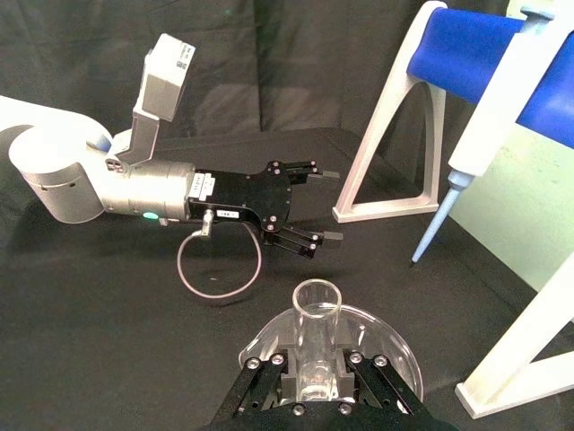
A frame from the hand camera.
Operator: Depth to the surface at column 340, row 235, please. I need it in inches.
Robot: 13.2 in.
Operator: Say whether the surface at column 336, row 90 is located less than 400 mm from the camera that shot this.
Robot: No.
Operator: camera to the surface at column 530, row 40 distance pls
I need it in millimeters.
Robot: 236 mm.
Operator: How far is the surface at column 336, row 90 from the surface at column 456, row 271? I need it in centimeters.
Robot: 47.7 cm.
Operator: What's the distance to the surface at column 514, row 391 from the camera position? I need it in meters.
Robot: 0.294 m.
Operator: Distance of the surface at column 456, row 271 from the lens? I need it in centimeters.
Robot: 43.0 cm.
